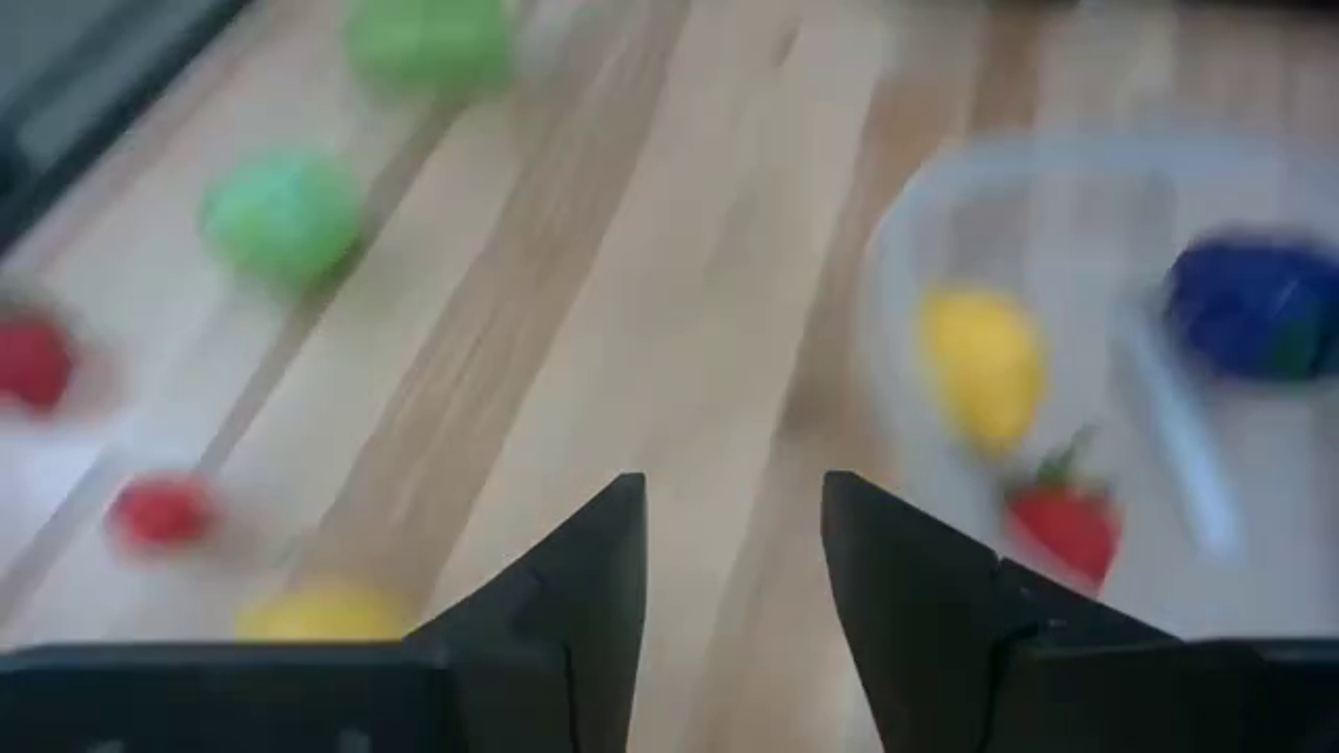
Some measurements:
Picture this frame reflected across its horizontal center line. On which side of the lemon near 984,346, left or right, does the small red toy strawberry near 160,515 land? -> left
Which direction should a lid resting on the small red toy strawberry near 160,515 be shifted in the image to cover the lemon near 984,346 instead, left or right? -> right
